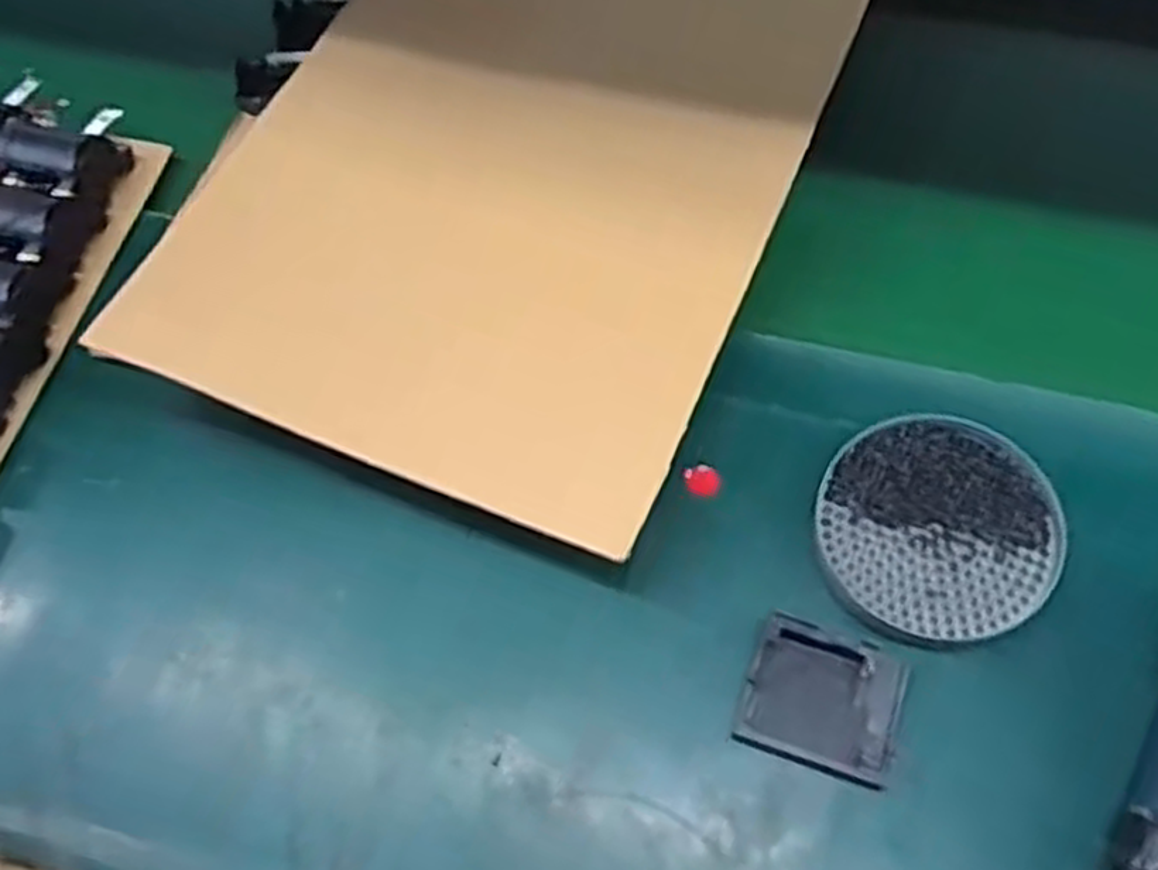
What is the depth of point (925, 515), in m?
0.489
